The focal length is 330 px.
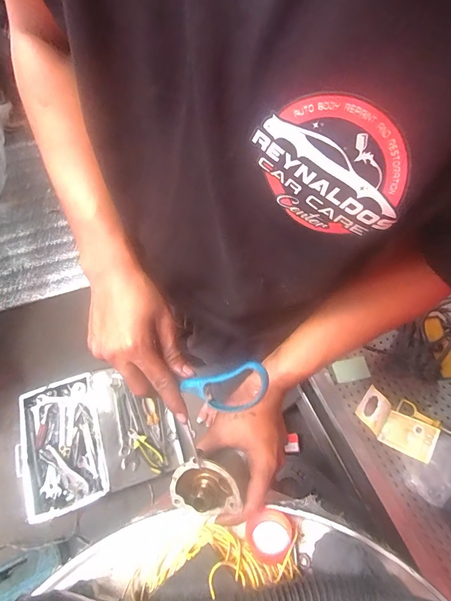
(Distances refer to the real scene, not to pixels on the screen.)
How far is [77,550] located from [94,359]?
60.4 centimetres

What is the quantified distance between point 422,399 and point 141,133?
692 mm

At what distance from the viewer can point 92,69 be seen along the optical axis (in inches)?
8.27

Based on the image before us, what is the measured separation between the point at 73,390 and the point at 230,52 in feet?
4.079

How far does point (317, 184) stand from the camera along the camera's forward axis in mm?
176

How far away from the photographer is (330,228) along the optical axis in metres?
0.196

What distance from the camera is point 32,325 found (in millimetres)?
1425

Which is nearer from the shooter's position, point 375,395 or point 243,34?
point 243,34

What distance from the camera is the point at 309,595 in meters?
0.279

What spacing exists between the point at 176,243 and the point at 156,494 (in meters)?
1.081

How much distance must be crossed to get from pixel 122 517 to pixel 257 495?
94.7cm

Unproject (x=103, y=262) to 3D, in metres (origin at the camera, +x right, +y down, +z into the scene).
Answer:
(-0.122, -0.037, 0.330)

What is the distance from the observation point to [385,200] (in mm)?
163

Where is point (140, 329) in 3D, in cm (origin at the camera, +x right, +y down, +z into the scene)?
(-8.0, 2.7, 31.1)

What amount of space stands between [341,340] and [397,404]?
39.0 centimetres

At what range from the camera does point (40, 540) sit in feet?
3.400

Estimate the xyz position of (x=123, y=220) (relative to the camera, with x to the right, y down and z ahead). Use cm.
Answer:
(-10.1, -8.0, 33.0)

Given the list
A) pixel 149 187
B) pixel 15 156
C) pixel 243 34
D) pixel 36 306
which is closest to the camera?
pixel 243 34

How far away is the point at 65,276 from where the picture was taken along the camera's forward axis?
145.6 centimetres

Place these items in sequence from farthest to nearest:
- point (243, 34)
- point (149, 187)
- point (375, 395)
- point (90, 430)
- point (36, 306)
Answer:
1. point (36, 306)
2. point (90, 430)
3. point (375, 395)
4. point (149, 187)
5. point (243, 34)

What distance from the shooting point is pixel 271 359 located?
390 millimetres

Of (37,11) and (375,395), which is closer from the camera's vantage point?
(37,11)

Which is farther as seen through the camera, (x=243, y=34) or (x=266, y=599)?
(x=266, y=599)
